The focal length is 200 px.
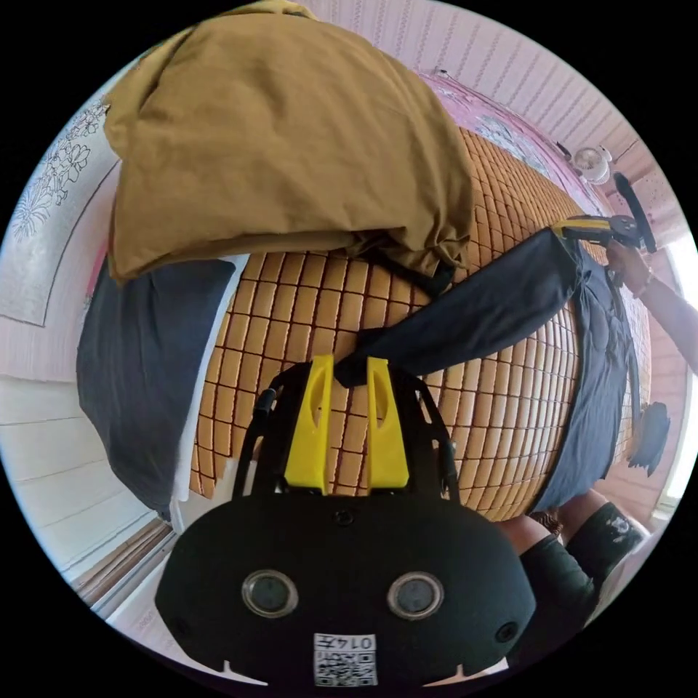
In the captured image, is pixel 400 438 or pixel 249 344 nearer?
pixel 400 438

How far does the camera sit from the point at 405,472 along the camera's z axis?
0.202 ft

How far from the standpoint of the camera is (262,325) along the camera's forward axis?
7.34 inches

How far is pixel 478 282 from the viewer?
18.9 cm

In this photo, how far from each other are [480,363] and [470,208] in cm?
15.7

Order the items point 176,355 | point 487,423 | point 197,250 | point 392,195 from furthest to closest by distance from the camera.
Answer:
point 487,423 > point 176,355 > point 392,195 > point 197,250

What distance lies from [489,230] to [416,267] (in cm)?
15.8

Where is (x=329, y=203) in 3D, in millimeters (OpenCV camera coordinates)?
(-12, -77, 87)

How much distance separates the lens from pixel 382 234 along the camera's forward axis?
0.541 feet

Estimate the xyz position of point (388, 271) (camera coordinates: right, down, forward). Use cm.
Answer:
(3.6, -8.4, 19.2)

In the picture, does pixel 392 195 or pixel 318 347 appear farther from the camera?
pixel 318 347

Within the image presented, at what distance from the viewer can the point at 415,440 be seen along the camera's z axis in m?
0.07

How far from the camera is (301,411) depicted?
82 millimetres

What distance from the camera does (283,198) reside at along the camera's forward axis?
71 millimetres

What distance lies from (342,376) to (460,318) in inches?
5.10

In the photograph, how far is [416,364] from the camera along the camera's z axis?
0.18 meters

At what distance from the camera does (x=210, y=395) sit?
17.8 centimetres

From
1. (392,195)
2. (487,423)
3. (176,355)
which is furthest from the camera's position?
(487,423)

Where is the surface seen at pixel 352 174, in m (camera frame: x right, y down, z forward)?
(0.000, -0.102, 0.088)

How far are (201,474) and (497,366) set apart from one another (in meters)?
0.36

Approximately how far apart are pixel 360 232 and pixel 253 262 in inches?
4.78

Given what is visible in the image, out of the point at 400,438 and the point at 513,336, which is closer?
the point at 400,438
